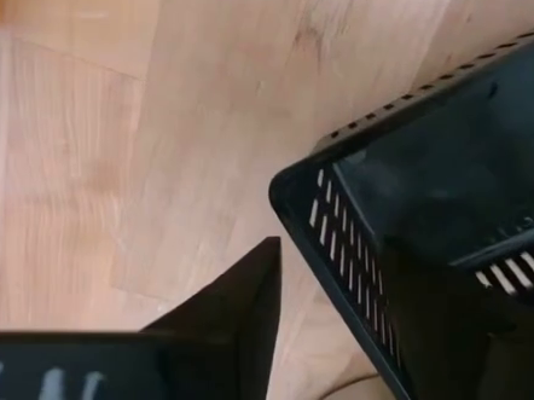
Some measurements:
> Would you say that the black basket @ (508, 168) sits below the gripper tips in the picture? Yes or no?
no
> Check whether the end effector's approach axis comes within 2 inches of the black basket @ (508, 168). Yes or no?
no
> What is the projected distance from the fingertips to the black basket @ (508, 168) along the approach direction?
around 2.0 inches
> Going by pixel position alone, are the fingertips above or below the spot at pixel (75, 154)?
below
